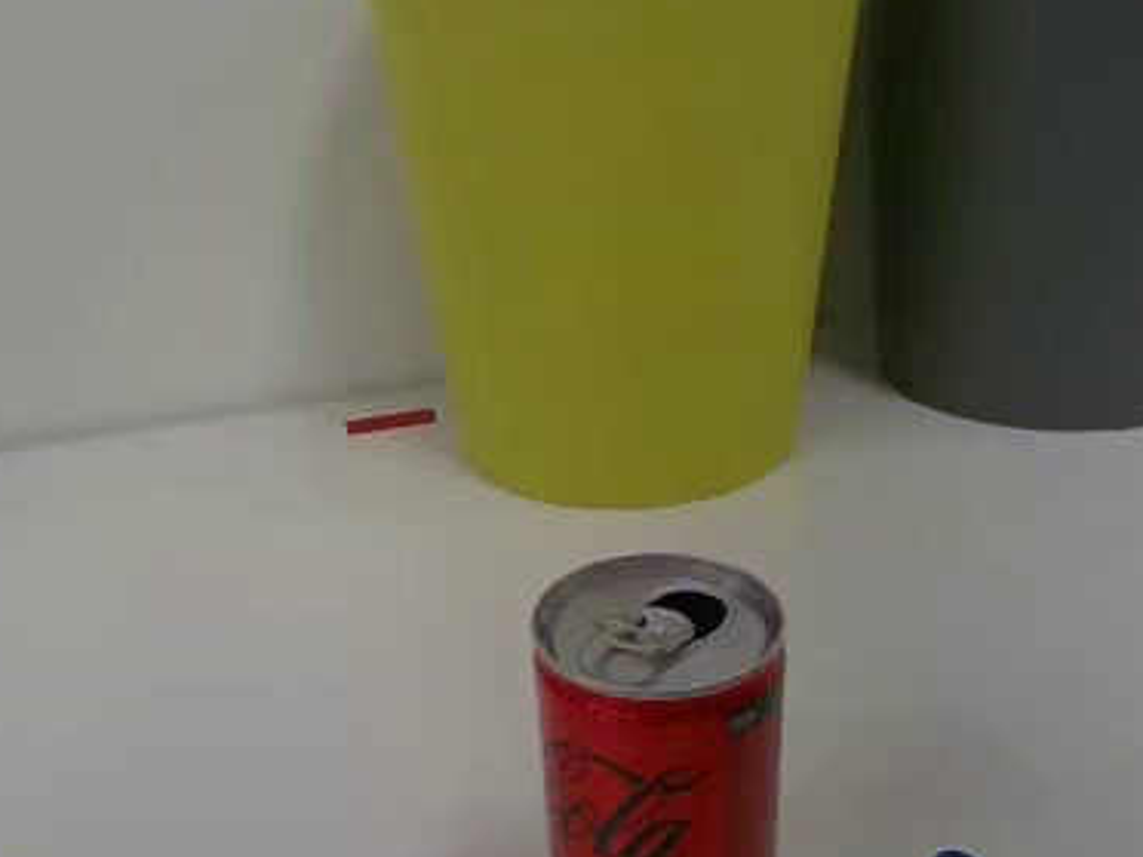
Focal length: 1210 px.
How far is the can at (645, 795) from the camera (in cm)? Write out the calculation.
Actual span: about 5.0 cm
Edges: (545, 795), (778, 795)
Span in pixels = 778 - 545 = 233 px
Depth = focal length * actual span / span in pixels = 1210 * 5.0 / 233 = 26.0 cm
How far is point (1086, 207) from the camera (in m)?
0.483
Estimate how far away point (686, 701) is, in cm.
23.3
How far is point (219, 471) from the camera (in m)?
0.589
